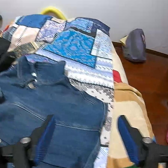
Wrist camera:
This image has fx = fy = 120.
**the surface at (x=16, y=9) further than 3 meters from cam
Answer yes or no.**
No.

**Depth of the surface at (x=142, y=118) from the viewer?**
Roughly 0.337 meters from the viewpoint.

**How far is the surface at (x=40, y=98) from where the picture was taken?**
Maybe 0.319 meters.

